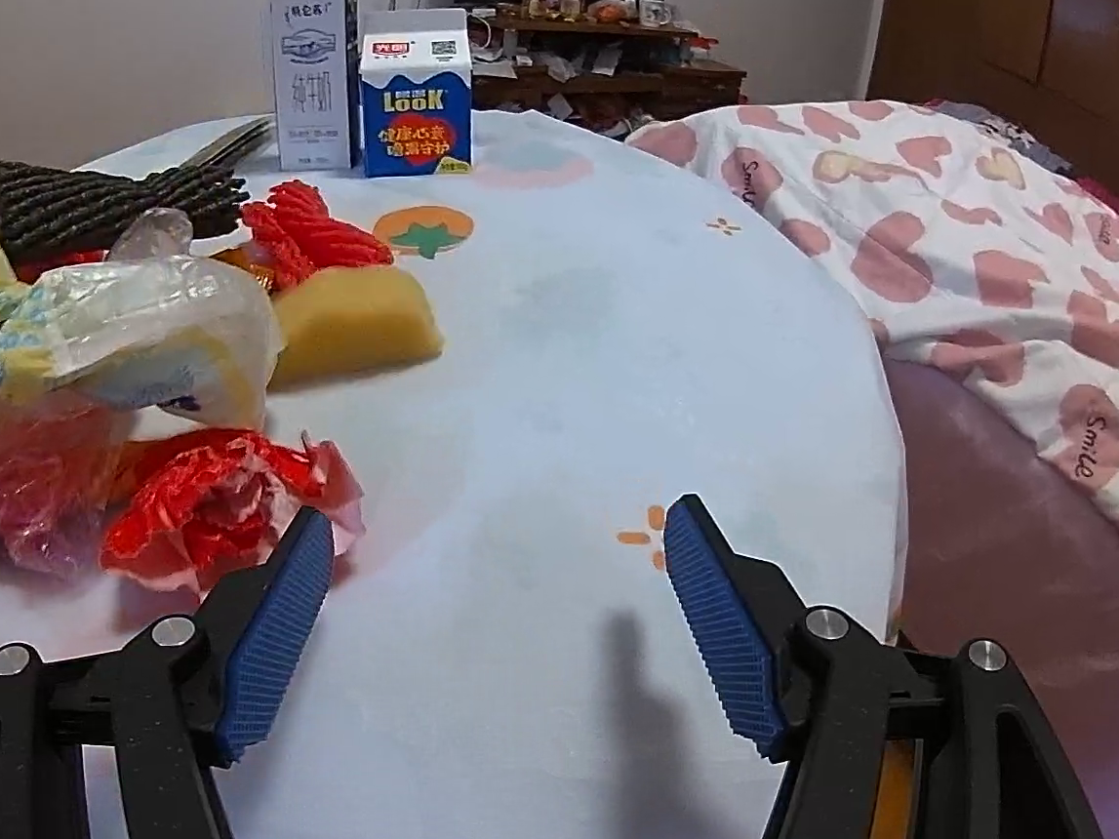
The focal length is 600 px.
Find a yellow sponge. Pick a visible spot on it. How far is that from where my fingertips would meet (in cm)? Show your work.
Where the fingertips would meet: pixel (496, 522), depth ≈ 12.9 cm
Yellow sponge: pixel (345, 318), depth ≈ 20.6 cm
Ahead = object depth − fingertip depth = 20.6 − 12.9 = 7.7 cm
Right of the fingertips ≈ -5.2 cm
Down from the fingertips ≈ -5.0 cm
Straight-line distance = √(ahead² + right² + down²) = √(7.7² + (-5.2)² + (-5.0)²) = 10.6 cm
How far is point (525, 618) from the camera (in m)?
0.138
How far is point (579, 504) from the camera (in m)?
0.168
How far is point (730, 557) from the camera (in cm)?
9.1
